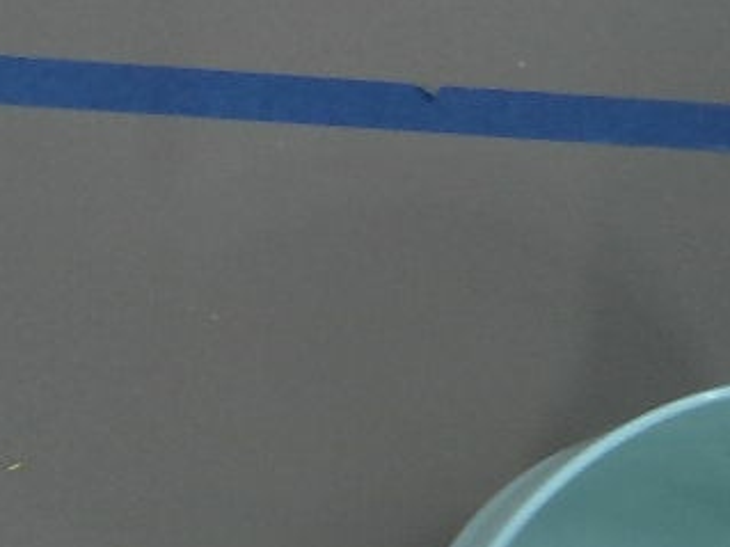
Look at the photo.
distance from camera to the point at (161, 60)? roughly 0.214 metres
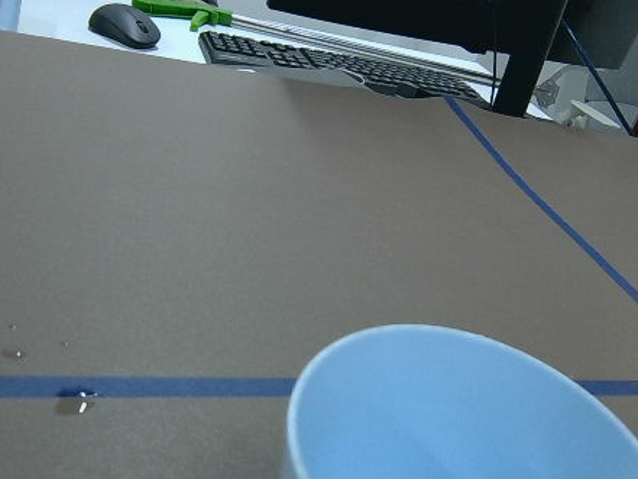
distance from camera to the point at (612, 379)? roughly 0.305 metres
